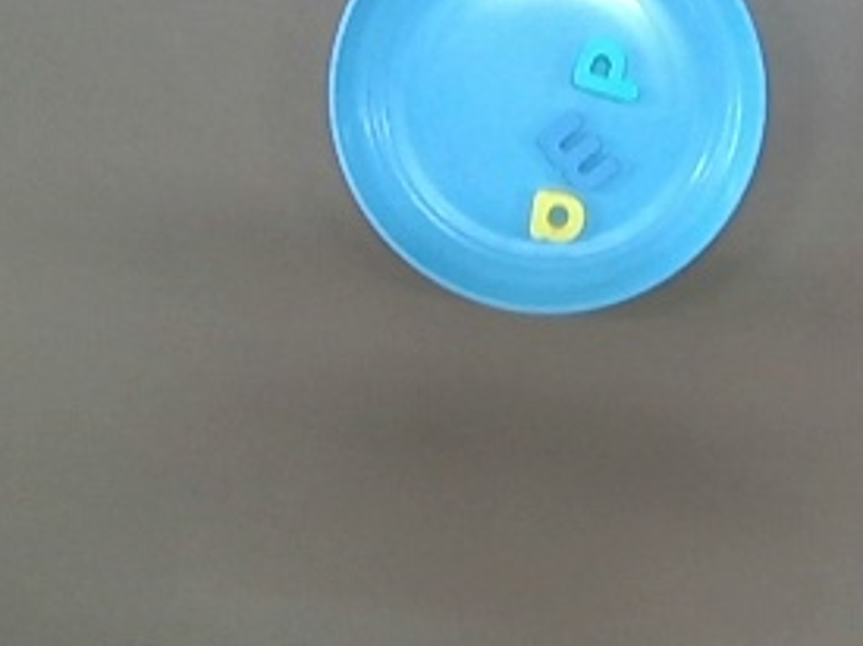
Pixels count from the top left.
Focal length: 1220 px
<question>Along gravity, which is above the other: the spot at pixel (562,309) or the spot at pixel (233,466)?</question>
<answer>the spot at pixel (562,309)</answer>
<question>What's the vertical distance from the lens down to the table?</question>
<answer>around 0.575 m</answer>
